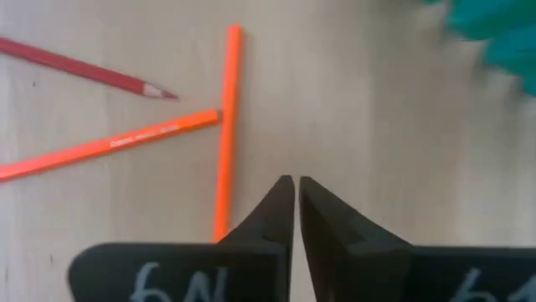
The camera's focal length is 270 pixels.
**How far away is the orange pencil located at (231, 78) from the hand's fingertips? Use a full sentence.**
The orange pencil located at (231, 78) sits 6.9 centimeters from the gripper's fingertips.

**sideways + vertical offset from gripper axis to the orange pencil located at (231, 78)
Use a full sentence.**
The alignment correction needed for the orange pencil located at (231, 78) in the end effector's frame is 2.9 centimeters to the left and 4.1 centimeters up.

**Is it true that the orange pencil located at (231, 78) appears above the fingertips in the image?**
Yes.

